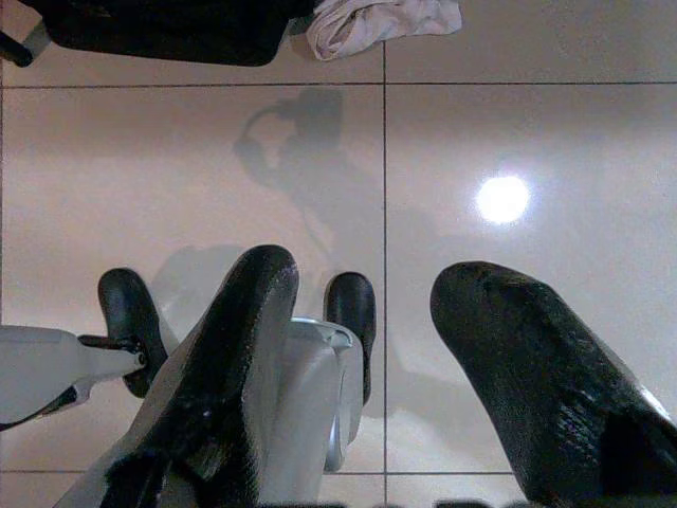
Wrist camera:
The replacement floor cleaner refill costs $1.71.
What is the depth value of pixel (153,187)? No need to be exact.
I'd estimate 63 cm.
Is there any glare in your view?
Yes, a bright light is reflecting off the floor on the right side.
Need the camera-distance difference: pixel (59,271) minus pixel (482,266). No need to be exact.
Roughly 55 cm.
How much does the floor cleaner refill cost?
$1.71
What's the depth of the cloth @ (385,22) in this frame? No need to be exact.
I'd estimate 59 cm.
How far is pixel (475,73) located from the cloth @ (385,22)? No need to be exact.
It's about 15 cm.
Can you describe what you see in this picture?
I'm looking down at a shiny, pale tiled floor, with two black gripper fingers in front, white and grey robot parts with black feet below, and a black object and a crumpled pale cloth at the top.
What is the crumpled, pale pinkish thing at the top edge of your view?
A piece of cloth.
